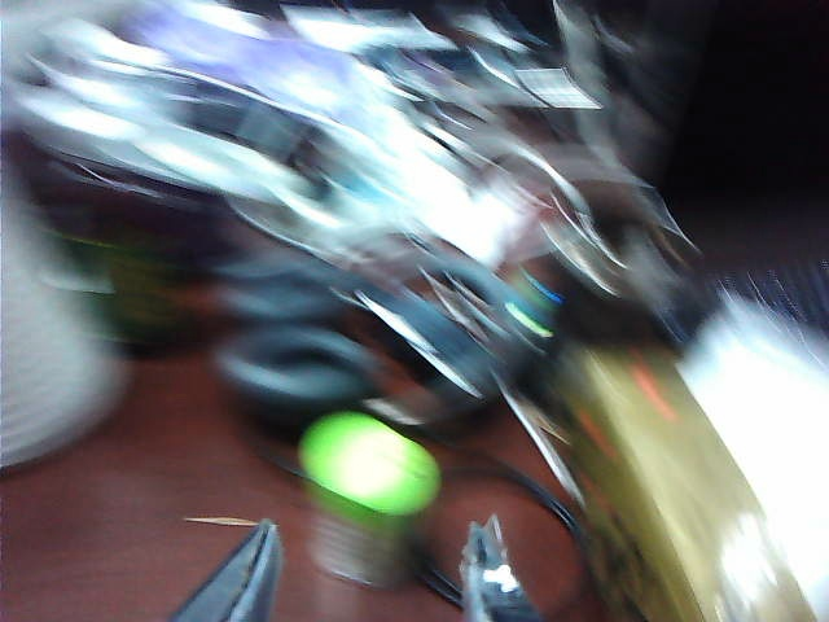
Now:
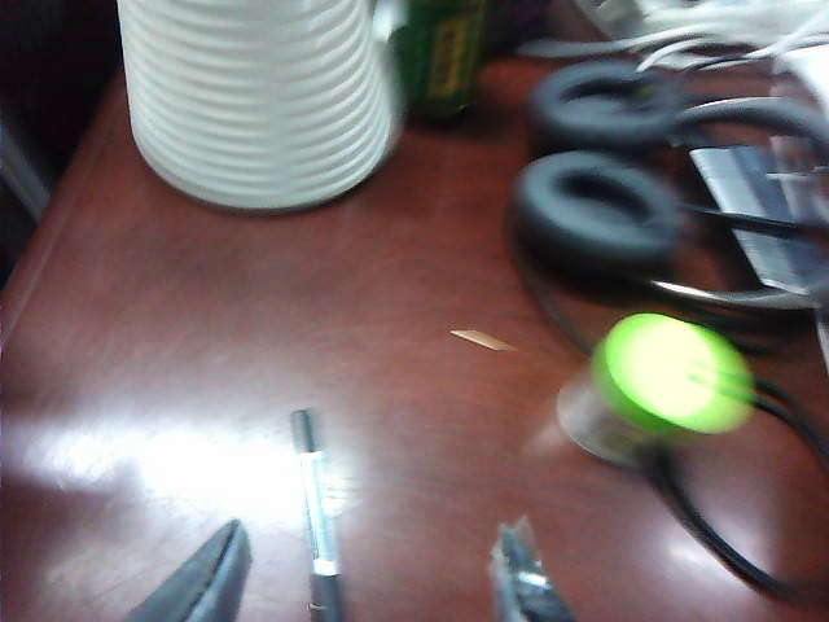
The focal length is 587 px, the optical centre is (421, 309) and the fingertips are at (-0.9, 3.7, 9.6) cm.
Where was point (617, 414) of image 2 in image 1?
[361, 526]
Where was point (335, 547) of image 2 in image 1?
out of view
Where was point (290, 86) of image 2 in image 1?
out of view
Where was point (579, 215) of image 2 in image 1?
[285, 376]
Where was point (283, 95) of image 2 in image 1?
out of view
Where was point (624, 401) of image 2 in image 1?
[355, 507]
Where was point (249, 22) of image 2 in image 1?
out of view
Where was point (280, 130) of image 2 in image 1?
out of view
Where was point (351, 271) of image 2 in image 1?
[95, 504]
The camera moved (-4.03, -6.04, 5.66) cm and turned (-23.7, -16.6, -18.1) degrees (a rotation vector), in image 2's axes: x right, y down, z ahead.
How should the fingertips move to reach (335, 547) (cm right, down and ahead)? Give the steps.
In image 1: out of view, so can't triangulate
Depth ≈ 28.0 cm
Right of the camera = (x - centre x) · depth / focal length = (335 - 421) · 28.0 / 587 = -4.1 cm
Down from the camera = (y - centre y) · depth / focal length = (547 - 309) · 28.0 / 587 = 11.4 cm
Offset = (right, down, depth) - fingertips = (-4.1, 11.4, 28.0) - (-0.9, 3.7, 9.6) = (-3.2, 7.7, 18.4) cm
Would closing now pinch that exact spot? no
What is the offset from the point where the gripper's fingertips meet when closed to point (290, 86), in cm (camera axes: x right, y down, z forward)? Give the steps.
In image 1: out of view, so can't triangulate
Depth ≈ 30.4 cm
Right of the camera = (x - centre x) · depth / focal length = (290 - 421) · 30.4 / 587 = -6.8 cm
Down from the camera = (y - centre y) · depth / focal length = (86 - 309) · 30.4 / 587 = -11.5 cm
Offset = (right, down, depth) - fingertips = (-6.8, -11.5, 30.4) - (-0.9, 3.7, 9.6) = (-5.9, -15.2, 20.8) cm
Would closing now pinch that exact spot? no
